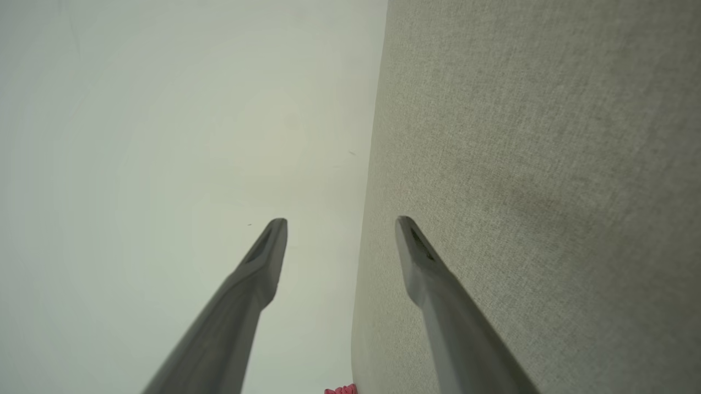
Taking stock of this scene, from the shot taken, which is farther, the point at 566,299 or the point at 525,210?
the point at 525,210

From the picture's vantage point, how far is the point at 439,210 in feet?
0.680

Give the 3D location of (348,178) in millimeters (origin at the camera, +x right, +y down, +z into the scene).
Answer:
(-4, -46, 652)

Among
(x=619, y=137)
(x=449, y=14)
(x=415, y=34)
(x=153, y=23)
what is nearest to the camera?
(x=619, y=137)

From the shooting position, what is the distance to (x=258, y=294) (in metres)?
0.082

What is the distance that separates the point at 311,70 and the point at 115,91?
0.378 m

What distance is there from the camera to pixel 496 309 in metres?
0.152

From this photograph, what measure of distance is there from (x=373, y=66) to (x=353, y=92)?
6.2 centimetres

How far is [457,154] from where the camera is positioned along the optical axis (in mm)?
186

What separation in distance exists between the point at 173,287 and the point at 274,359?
0.443m

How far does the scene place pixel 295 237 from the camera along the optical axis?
708mm

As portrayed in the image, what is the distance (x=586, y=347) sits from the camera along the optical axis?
10.3 cm

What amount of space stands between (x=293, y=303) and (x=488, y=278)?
0.761 m

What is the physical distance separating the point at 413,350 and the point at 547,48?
257 millimetres

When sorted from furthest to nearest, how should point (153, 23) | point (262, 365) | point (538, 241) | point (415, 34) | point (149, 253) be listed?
point (262, 365) → point (149, 253) → point (153, 23) → point (415, 34) → point (538, 241)

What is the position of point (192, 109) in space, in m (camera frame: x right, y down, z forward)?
(-0.318, -0.176, 0.548)

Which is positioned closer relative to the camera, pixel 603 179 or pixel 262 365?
pixel 603 179

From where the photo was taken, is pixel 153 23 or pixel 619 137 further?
pixel 153 23

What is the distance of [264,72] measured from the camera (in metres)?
0.538

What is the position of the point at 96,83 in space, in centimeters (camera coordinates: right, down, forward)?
(-48.2, -21.5, 50.2)

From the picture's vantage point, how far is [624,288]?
0.303 ft

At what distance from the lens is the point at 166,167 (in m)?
0.591

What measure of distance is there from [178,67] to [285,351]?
2.933 feet
